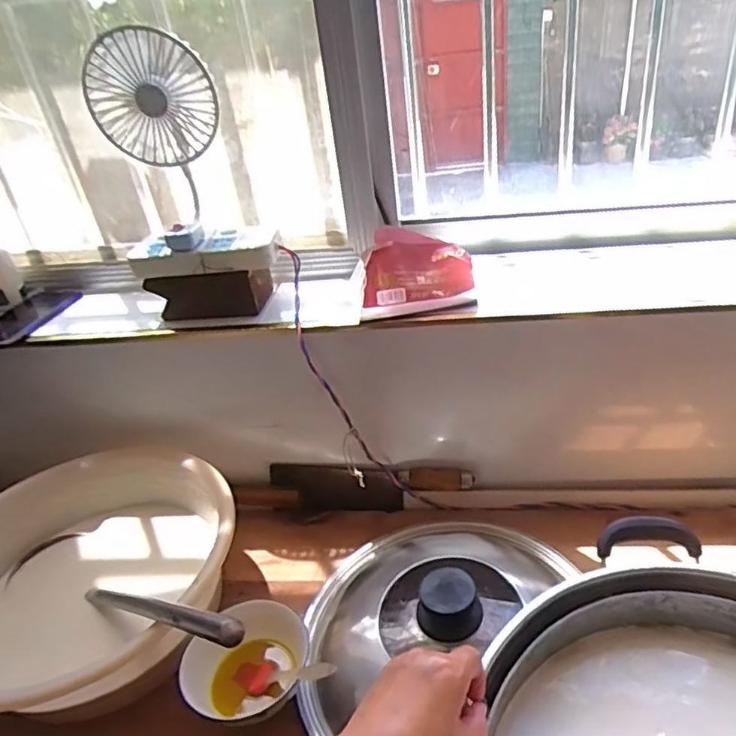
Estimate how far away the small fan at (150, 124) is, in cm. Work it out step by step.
Endpoints: (90, 45), (204, 238)
Physical span ≈ 27.1 cm
Span in pixels = √((204 − 90)² + (238 − 45)²) = 224 px
Focal length ≈ 590 px
Distance = focal length × physical span / span in pixels = 590 × 27.1 / 224 = 71.4 cm
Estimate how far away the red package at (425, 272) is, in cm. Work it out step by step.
Endpoints: (365, 267), (472, 267)
Physical span ≈ 13.3 cm
Span in pixels = 472 − 365 = 107 px
Distance = focal length × physical span / span in pixels = 590 × 13.3 / 107 = 73.3 cm
